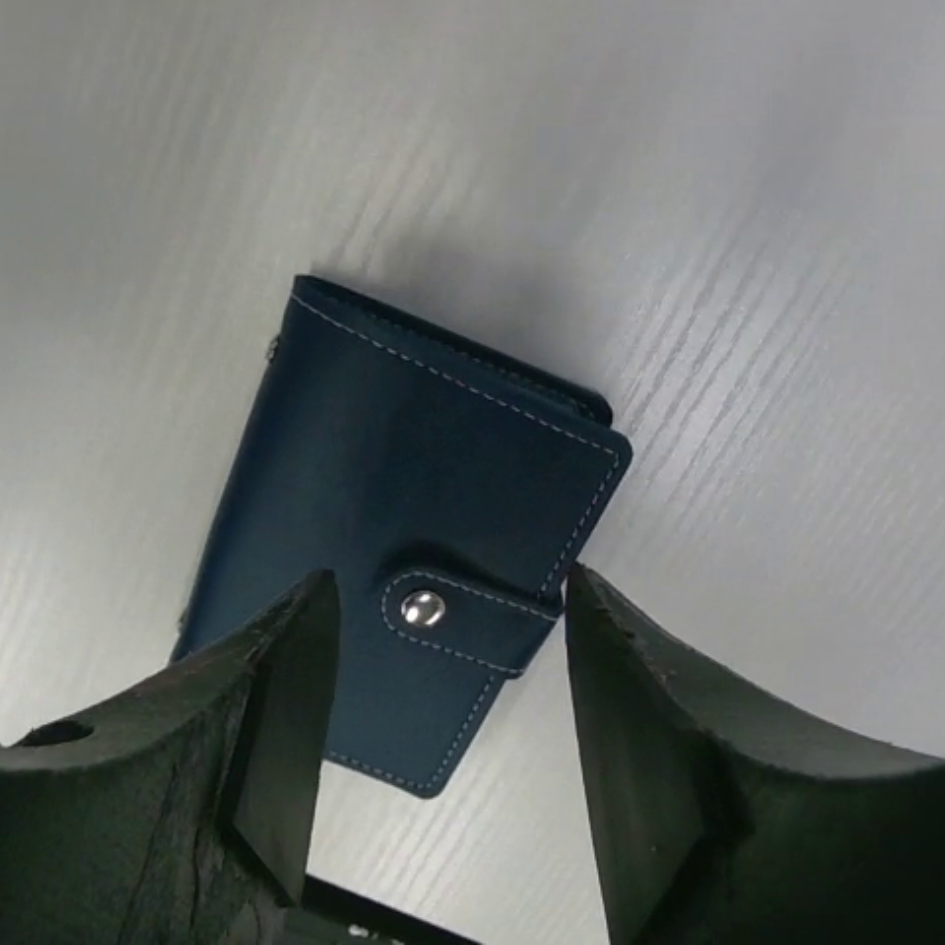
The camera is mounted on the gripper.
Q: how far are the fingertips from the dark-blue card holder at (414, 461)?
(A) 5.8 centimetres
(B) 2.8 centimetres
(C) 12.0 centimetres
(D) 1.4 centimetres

(B)

